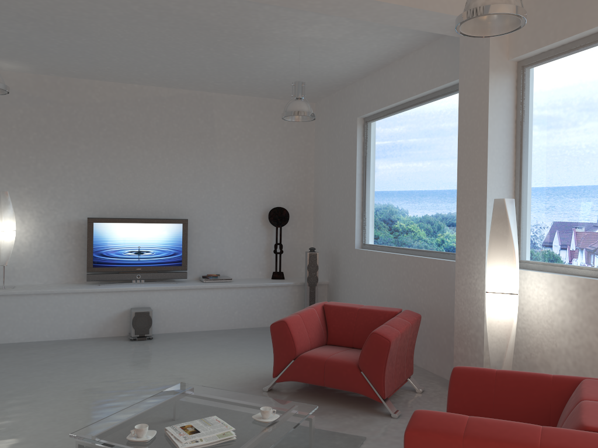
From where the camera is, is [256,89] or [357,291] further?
[256,89]

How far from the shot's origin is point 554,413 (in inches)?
114

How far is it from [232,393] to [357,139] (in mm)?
4266

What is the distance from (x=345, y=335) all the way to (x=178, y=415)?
2051 mm

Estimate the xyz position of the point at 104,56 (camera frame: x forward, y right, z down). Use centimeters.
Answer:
(618, -232, -200)

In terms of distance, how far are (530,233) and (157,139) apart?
532 cm

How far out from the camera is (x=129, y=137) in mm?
7454

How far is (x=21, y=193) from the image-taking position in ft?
22.9

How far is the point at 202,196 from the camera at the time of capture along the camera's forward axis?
309 inches

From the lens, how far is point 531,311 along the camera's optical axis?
4.21m

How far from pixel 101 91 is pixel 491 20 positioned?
582 centimetres

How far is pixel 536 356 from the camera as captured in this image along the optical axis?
416 centimetres

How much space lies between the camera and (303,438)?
12.3ft

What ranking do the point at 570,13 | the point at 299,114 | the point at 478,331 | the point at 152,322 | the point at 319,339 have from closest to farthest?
the point at 570,13, the point at 478,331, the point at 319,339, the point at 299,114, the point at 152,322

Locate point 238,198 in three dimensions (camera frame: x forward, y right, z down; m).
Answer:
(8.05, -0.94, -0.40)

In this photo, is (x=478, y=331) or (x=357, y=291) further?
(x=357, y=291)

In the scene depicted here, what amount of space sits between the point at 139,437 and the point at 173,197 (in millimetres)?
5041

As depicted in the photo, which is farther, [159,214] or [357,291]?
[159,214]

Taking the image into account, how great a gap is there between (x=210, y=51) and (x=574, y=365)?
4788 millimetres

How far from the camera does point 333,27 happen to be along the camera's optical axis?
512cm

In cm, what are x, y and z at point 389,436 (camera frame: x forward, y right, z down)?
(382, 67, 157)

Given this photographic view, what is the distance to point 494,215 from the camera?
404 cm

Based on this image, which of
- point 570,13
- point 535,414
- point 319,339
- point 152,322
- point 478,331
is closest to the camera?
point 535,414
